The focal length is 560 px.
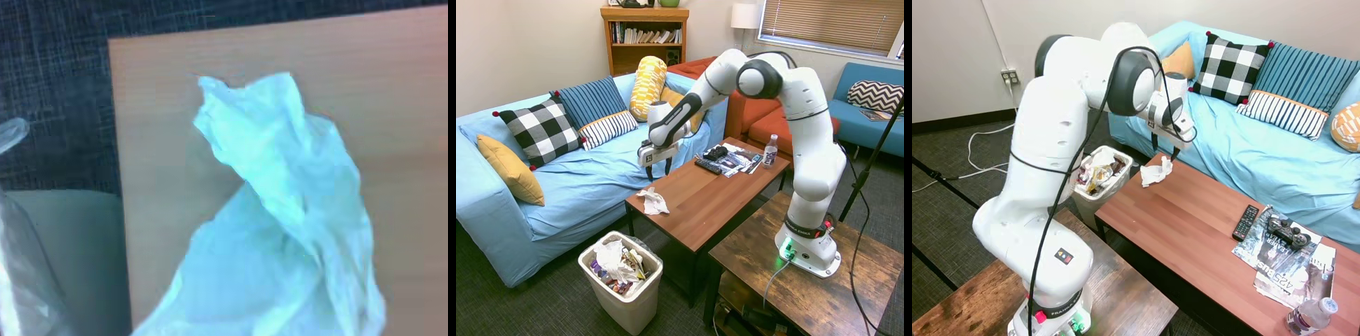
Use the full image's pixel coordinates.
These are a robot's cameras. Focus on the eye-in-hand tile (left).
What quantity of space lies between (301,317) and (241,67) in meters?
0.120

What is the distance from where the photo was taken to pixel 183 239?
0.883 ft

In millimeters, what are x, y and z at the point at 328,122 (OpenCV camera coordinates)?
(49, -21, 262)

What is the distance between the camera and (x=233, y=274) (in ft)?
0.846

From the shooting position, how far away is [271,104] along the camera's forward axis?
26.0cm

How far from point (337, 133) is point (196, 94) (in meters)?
0.070

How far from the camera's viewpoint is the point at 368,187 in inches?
10.29

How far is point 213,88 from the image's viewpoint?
26.5 centimetres

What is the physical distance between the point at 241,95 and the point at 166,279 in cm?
9.5

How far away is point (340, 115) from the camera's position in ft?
0.865

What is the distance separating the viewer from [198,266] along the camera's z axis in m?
0.261

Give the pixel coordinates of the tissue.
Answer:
(282, 255)

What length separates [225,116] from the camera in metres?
0.255

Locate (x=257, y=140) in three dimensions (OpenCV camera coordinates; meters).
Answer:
(0.015, -0.013, 0.253)
